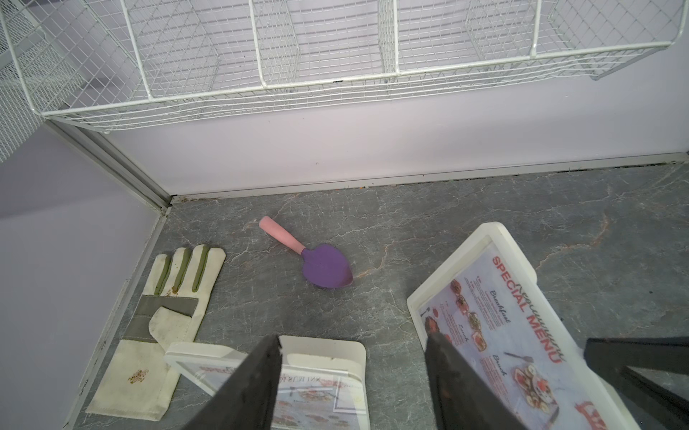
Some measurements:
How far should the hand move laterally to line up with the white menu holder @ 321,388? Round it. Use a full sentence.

I need to move sideways to line up with the white menu holder @ 321,388, and the move is 2 centimeters to the left.

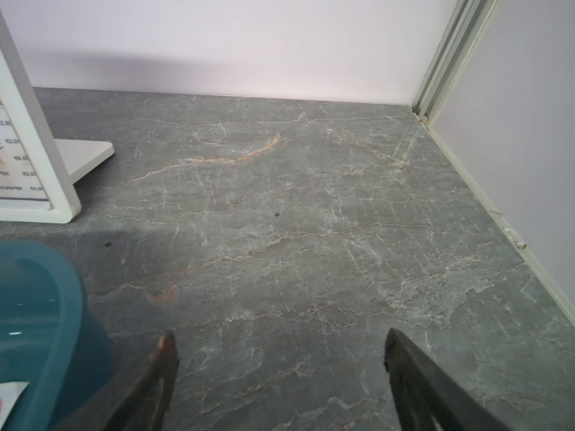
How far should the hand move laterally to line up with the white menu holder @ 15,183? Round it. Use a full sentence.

I need to move sideways to line up with the white menu holder @ 15,183, and the move is 21 centimeters to the left.

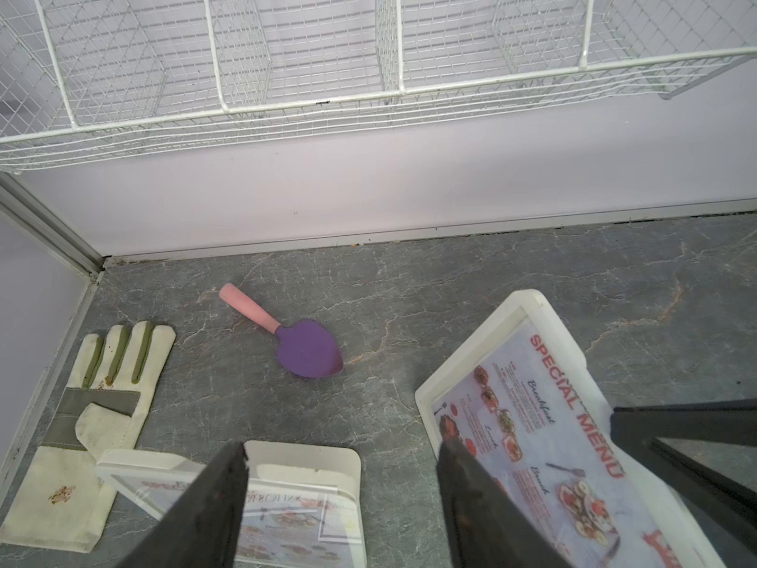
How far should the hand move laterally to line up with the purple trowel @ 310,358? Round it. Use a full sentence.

I need to move sideways to line up with the purple trowel @ 310,358, and the move is 3 centimeters to the left.

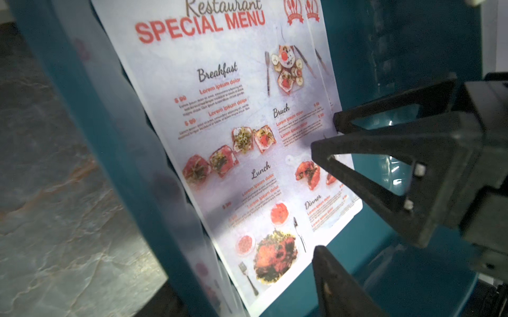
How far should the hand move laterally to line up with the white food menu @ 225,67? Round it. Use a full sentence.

I need to move sideways to line up with the white food menu @ 225,67, and the move is 2 centimeters to the left.

